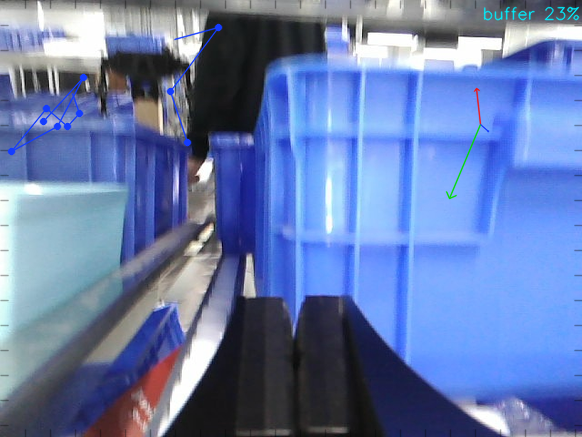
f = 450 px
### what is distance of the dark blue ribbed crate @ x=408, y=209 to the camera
9.2 in.

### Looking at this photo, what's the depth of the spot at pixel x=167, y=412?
10.6 in.

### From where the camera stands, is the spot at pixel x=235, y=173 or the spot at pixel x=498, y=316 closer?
The spot at pixel x=498, y=316.

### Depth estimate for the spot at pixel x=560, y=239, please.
9.9 in.

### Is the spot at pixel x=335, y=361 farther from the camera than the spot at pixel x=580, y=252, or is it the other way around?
The spot at pixel x=580, y=252.

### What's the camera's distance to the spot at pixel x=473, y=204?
9.4 in.

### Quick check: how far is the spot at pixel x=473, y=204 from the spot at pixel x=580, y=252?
2.6 in.

